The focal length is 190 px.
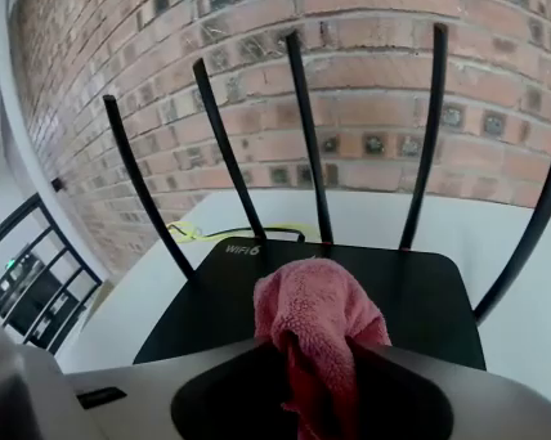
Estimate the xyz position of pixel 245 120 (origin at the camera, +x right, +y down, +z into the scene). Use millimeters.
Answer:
(-64, -198, 375)

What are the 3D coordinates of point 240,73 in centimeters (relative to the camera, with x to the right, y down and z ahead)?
(-7.4, -26.9, 32.5)

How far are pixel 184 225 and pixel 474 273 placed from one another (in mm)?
475

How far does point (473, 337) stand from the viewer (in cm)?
7.5

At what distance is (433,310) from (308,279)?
0.342ft

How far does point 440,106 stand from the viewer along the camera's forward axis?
9.7 centimetres

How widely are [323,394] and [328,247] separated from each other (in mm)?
135

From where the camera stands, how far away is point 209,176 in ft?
1.621

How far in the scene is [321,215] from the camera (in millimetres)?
188

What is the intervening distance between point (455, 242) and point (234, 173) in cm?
30.0

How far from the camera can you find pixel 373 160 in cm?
32.0

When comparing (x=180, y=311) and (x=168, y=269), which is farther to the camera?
(x=168, y=269)

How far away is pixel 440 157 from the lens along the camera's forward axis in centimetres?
26.1

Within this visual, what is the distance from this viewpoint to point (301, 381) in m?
0.070

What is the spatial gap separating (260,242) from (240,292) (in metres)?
0.065

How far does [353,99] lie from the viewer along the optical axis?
0.917ft

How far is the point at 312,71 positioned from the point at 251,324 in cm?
36.3

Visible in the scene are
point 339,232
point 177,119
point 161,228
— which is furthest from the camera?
point 177,119

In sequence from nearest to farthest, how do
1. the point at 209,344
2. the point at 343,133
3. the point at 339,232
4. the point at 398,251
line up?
1. the point at 209,344
2. the point at 398,251
3. the point at 339,232
4. the point at 343,133

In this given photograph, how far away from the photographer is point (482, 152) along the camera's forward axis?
0.713ft

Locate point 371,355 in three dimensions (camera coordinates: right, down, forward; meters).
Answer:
(0.038, 0.056, 0.062)

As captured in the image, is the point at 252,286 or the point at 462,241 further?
the point at 462,241
